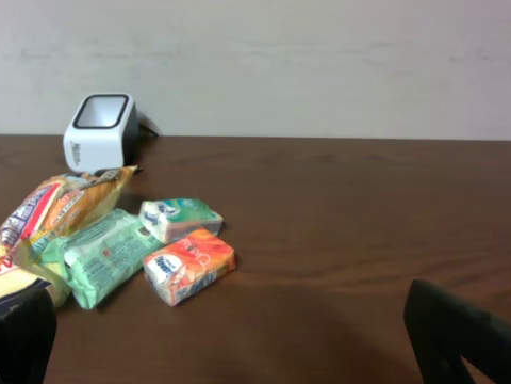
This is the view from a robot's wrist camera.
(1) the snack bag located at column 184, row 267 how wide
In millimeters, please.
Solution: Close to 49 millimeters.
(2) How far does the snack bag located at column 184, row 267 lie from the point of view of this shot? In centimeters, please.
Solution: Depth: 29.6 centimeters.
